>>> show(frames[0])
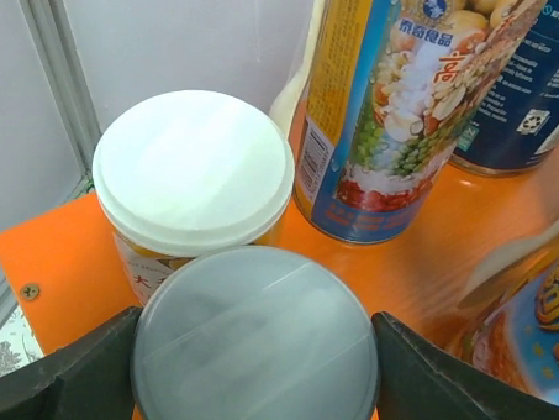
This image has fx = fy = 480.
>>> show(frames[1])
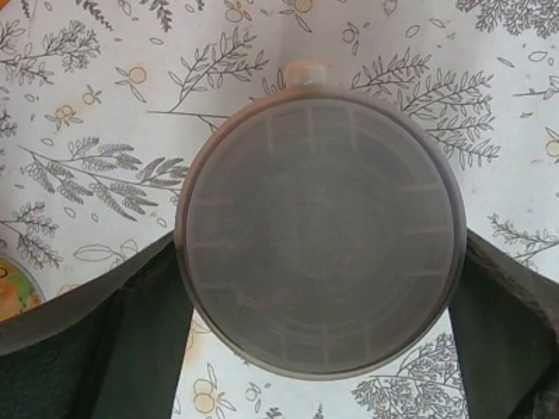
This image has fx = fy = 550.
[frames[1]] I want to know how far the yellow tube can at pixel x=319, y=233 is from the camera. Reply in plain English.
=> The estimated depth of the yellow tube can at pixel x=319, y=233 from the camera is 4.8 inches.
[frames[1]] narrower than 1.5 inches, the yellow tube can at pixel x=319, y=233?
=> no
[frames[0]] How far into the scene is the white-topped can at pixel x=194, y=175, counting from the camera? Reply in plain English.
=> The camera depth at the white-topped can at pixel x=194, y=175 is 6.0 inches.
